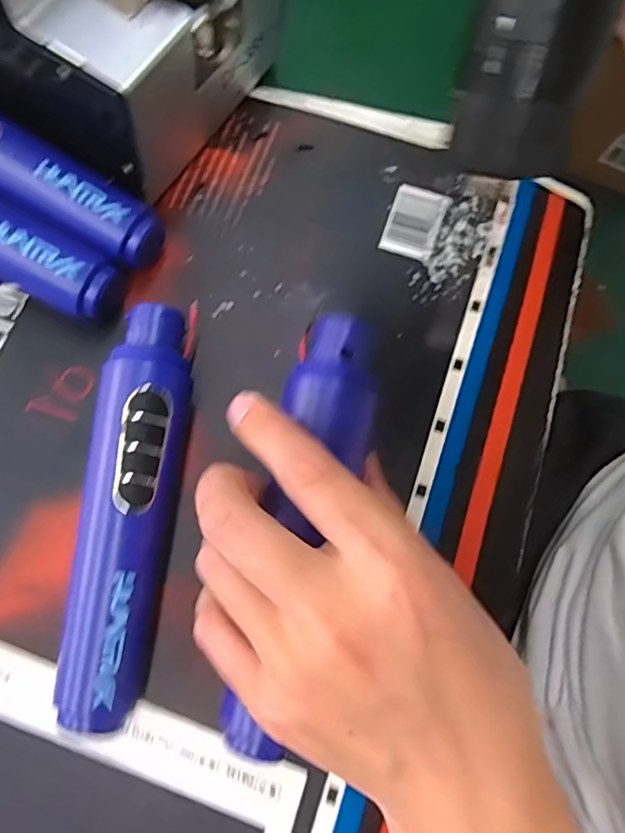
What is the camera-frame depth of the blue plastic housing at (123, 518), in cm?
24.6
